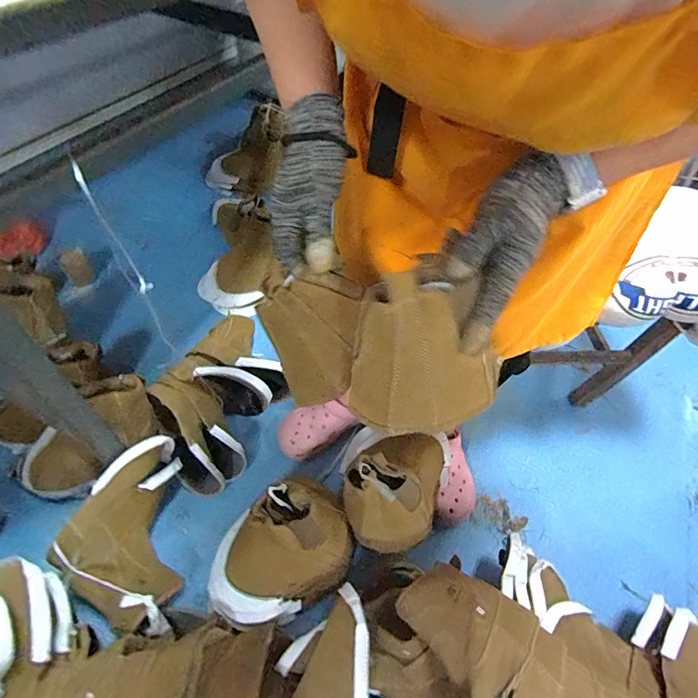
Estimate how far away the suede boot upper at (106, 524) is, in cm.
71.6
